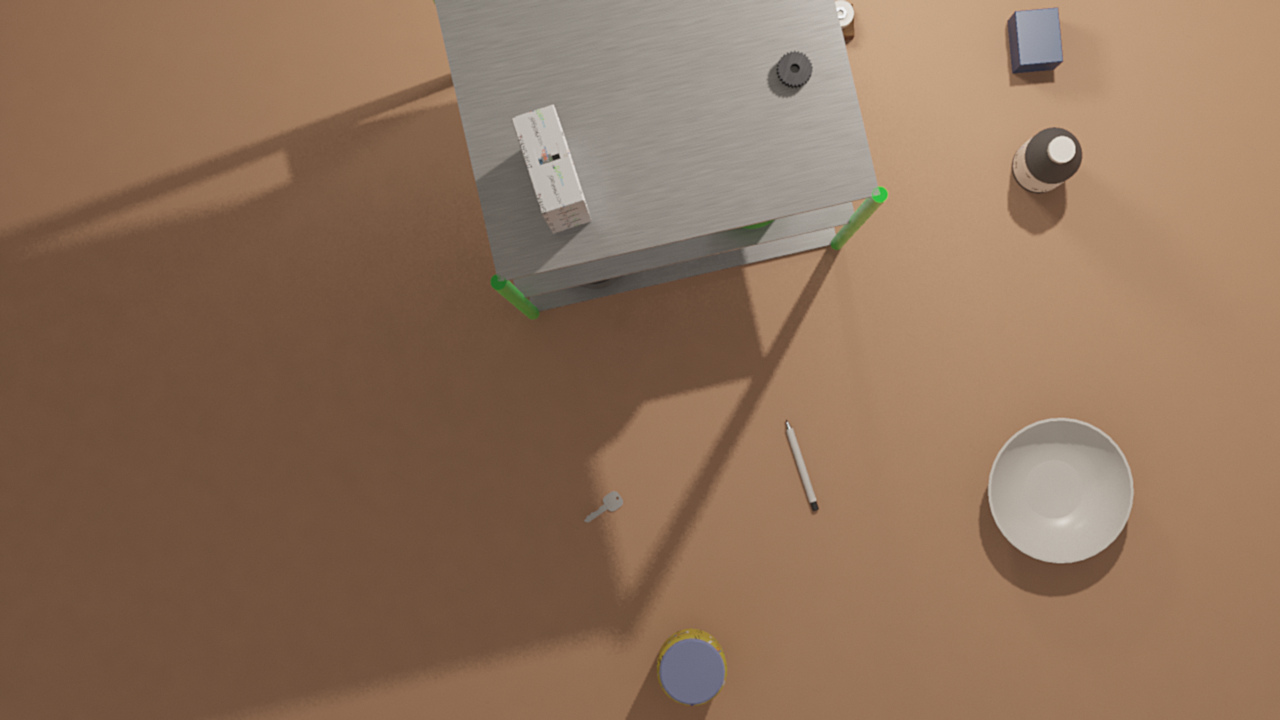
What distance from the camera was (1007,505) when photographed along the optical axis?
2.967 metres

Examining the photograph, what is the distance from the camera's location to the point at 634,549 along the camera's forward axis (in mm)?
2990

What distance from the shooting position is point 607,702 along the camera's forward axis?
9.790ft

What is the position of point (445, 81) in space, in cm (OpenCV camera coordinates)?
(-24.2, -34.7, 301.0)

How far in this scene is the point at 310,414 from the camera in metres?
3.000

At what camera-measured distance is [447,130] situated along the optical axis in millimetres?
3008

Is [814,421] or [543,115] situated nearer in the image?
[543,115]

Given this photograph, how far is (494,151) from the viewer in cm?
239.2

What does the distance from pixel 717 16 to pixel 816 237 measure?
25.17 inches

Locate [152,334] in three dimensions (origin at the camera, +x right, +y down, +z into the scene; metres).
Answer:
(-0.606, -0.032, 3.005)

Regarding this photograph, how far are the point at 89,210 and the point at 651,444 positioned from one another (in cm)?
75.8

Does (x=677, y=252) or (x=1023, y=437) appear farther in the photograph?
(x=1023, y=437)

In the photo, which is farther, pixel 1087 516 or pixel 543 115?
pixel 1087 516

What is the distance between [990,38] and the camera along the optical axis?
3.004 metres

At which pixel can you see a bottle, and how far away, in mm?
(1047, 160), 2840 mm

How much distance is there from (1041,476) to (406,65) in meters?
0.937

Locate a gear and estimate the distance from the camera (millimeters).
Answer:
[797,62], 2375 millimeters

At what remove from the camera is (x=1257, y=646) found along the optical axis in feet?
9.766

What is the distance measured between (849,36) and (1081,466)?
1.974 ft
